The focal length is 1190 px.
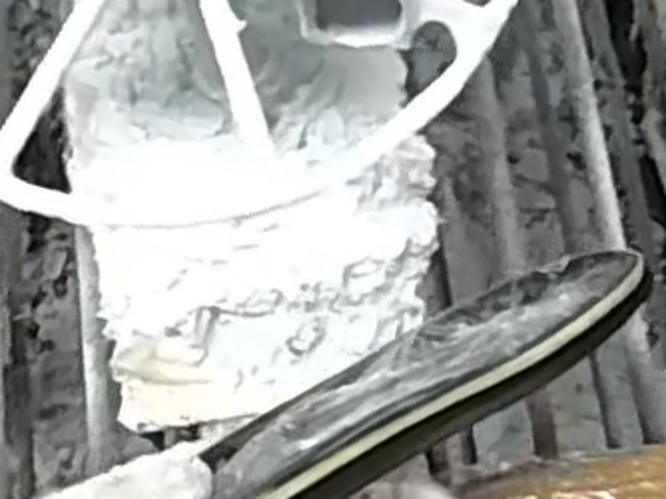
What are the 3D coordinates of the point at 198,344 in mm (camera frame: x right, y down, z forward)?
(-72, 51, 647)

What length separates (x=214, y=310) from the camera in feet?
2.093

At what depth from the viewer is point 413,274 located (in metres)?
0.642

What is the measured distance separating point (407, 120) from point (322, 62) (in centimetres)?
21.4

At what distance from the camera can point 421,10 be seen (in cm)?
45.4

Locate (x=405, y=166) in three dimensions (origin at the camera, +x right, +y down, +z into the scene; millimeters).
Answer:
(40, -46, 661)

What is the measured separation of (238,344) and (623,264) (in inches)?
9.44

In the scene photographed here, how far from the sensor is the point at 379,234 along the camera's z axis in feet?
2.053

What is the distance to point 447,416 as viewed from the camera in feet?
1.443

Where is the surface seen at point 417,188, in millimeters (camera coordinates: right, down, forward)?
(47, -34, 663)

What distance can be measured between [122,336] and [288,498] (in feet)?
0.847

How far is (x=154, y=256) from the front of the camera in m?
0.644

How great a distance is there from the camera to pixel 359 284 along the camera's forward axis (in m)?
0.622

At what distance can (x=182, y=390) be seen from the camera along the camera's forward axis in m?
0.646

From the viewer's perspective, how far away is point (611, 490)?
63.4cm

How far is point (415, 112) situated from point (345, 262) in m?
0.178

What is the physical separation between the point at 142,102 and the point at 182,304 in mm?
113
